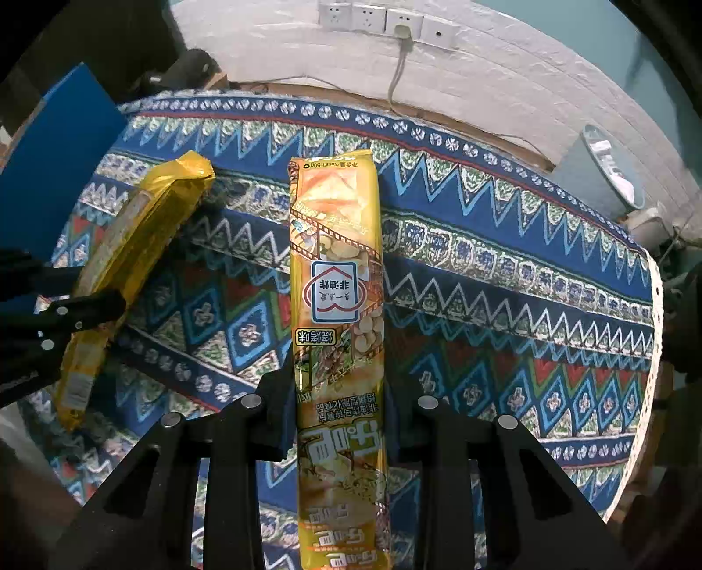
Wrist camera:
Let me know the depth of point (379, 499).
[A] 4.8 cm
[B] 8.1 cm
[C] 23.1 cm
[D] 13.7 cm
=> B
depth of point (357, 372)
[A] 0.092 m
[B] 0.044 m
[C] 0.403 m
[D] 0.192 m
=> A
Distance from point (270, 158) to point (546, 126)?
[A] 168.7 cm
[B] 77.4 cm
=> B
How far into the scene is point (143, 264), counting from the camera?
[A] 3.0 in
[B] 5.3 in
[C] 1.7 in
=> B
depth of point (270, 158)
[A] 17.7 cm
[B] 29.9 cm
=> A
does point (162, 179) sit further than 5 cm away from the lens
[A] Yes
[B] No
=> A
